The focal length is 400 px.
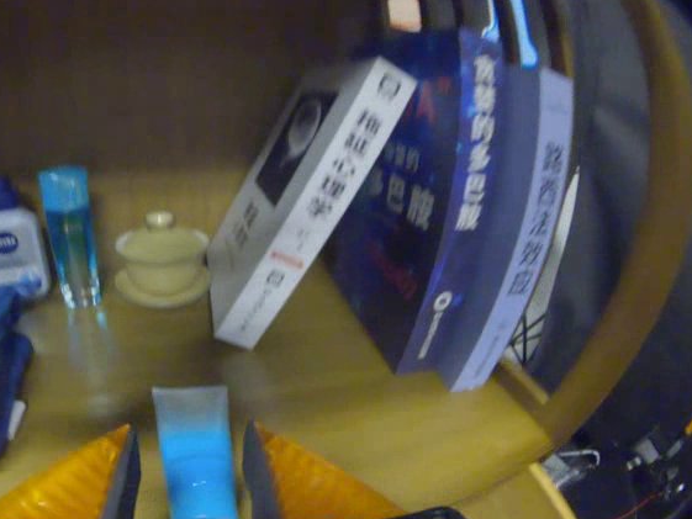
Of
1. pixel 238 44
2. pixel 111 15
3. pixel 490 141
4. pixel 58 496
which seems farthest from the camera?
pixel 238 44

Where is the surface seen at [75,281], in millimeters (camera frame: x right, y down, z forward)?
(-228, 20, 288)

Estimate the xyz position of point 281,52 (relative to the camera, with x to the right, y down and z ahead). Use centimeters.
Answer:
(-4.5, -24.0, 35.9)

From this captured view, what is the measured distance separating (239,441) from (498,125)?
267 millimetres

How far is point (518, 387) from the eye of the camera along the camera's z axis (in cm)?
28.2

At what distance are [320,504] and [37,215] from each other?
0.38 m

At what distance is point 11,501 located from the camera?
57 millimetres

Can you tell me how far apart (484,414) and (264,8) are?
0.45 metres

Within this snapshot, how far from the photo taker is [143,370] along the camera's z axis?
247 millimetres

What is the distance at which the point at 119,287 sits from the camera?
31.1 centimetres

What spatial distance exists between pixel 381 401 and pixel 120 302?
24.6cm

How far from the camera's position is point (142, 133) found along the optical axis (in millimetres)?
333

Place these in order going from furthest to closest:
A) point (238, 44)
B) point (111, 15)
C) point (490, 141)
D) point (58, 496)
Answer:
point (238, 44), point (111, 15), point (490, 141), point (58, 496)

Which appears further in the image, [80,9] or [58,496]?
[80,9]

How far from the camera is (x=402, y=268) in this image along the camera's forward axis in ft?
0.97

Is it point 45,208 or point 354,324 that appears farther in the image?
point 354,324

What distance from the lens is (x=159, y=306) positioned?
1.015 feet

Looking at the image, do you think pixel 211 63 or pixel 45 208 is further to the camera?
pixel 211 63

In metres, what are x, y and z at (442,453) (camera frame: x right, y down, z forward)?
(0.073, 0.135, 0.228)

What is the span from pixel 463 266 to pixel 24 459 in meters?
0.30

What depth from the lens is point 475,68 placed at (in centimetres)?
21.0

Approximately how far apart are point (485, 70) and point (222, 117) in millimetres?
259

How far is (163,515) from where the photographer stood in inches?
5.83
